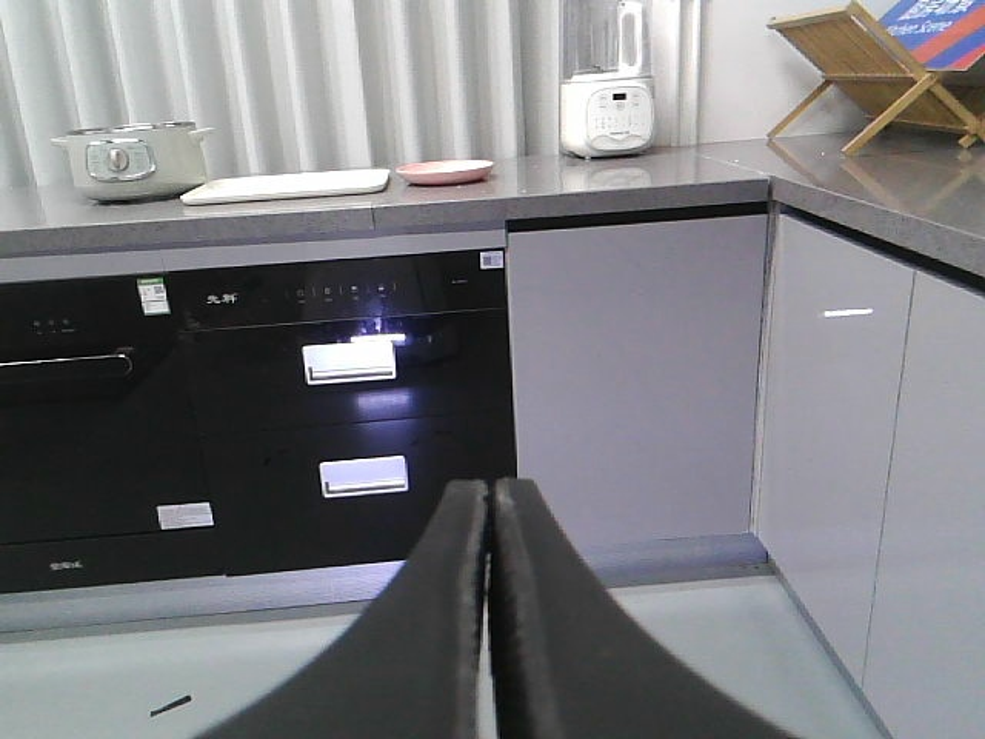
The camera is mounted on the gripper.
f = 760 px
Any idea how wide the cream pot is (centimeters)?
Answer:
13
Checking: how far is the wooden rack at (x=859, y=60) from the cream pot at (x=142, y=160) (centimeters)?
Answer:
140
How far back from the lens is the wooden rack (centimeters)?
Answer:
153
